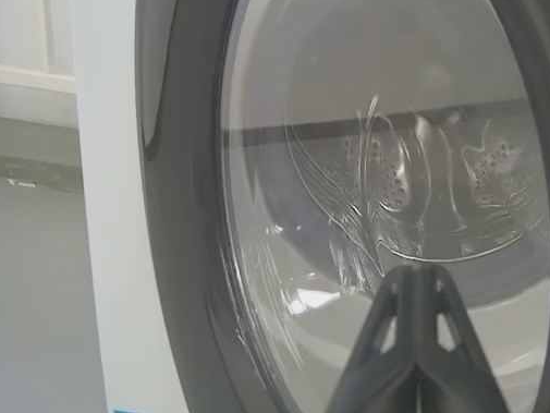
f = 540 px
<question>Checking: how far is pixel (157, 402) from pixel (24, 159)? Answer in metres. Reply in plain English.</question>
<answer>I get 0.91 meters.</answer>
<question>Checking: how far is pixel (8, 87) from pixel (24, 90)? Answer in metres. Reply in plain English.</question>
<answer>I get 0.04 meters.</answer>
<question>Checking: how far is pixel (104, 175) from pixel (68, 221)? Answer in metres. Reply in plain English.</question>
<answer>I get 0.81 meters.</answer>
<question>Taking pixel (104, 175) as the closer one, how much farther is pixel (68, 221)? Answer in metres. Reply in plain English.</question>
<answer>Pixel (68, 221) is 0.76 meters farther back.</answer>
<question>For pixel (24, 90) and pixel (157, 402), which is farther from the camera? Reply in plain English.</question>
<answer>Pixel (24, 90) is further.</answer>
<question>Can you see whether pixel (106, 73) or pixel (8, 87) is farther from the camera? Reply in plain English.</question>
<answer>Pixel (8, 87), by depth.</answer>
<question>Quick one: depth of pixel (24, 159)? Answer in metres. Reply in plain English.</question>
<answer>About 1.34 meters.</answer>
